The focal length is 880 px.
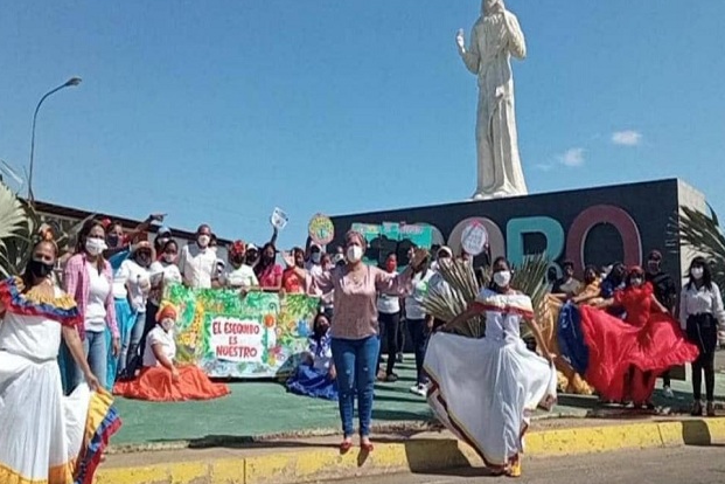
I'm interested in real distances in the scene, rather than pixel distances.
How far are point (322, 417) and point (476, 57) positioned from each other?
18.8m

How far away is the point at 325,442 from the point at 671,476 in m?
3.11

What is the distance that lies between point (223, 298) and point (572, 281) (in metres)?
6.08

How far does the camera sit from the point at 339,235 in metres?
25.4

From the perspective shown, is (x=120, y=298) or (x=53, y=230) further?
(x=120, y=298)

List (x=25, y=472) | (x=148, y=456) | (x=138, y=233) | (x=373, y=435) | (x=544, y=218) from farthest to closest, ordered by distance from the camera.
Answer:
(x=544, y=218)
(x=138, y=233)
(x=373, y=435)
(x=148, y=456)
(x=25, y=472)

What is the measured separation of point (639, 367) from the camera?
10.9 m

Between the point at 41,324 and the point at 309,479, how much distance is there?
2.74 m

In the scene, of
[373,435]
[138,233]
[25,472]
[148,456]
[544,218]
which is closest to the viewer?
[25,472]

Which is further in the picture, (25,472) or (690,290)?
(690,290)

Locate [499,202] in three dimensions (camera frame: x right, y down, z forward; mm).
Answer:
(3473, -994, 22309)

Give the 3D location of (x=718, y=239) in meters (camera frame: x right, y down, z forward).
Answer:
(5.03, -0.04, 12.34)

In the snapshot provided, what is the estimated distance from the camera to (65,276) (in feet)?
25.1

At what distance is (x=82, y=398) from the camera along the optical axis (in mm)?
5904

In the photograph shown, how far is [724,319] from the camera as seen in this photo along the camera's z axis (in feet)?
36.0

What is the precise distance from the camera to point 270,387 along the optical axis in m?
11.5

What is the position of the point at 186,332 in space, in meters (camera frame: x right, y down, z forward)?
(-2.25, 1.16, 11.34)

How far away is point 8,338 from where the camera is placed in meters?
5.72

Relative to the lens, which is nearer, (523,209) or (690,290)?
(690,290)

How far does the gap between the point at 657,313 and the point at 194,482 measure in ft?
22.2

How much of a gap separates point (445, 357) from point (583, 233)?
12787 millimetres

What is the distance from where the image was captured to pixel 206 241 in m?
11.8

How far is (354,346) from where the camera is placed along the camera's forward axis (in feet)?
25.1
